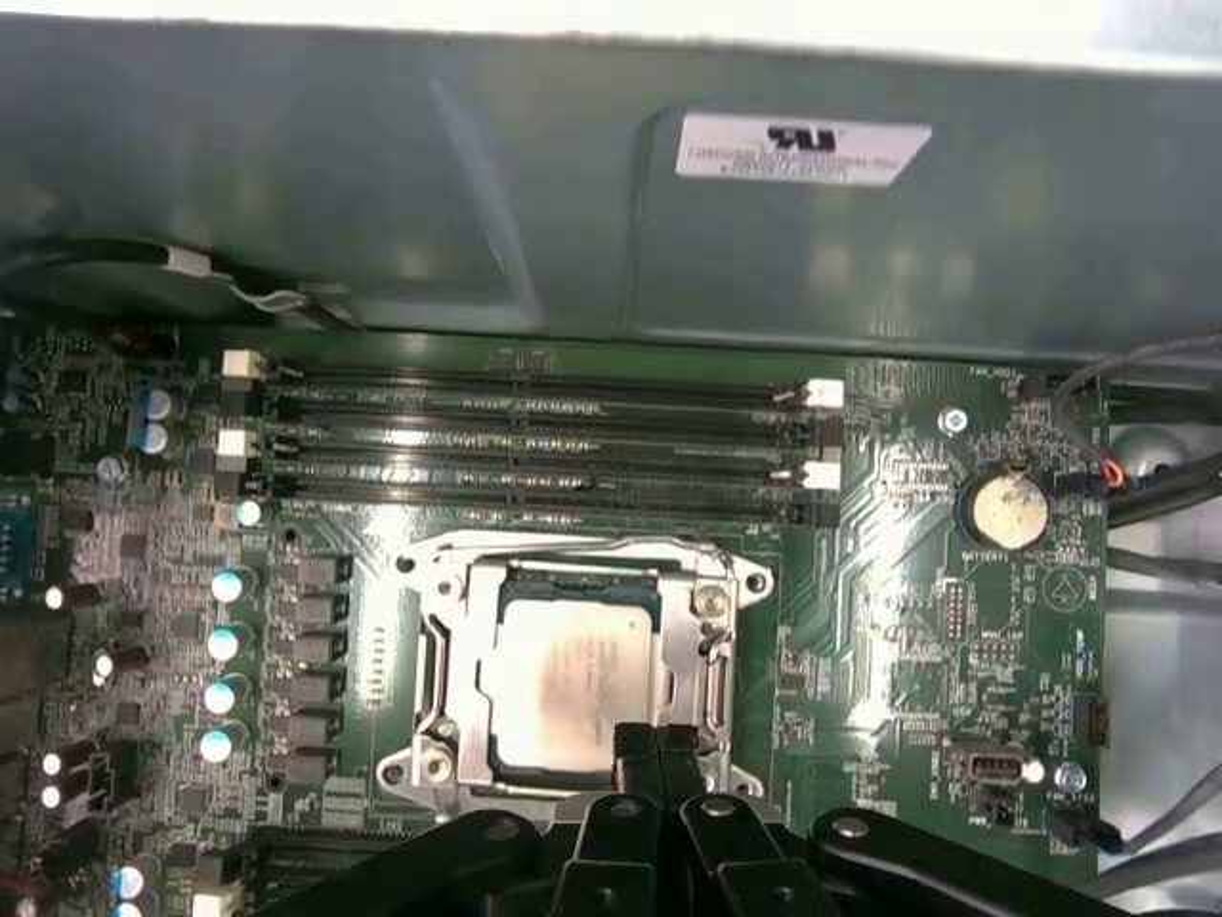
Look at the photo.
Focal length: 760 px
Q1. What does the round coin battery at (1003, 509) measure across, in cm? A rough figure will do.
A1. 2 cm

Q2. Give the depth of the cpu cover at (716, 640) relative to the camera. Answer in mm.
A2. 197 mm

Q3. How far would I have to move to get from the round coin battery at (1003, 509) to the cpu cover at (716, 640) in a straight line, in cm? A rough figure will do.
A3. 8 cm

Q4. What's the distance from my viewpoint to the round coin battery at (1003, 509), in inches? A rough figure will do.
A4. 8 in

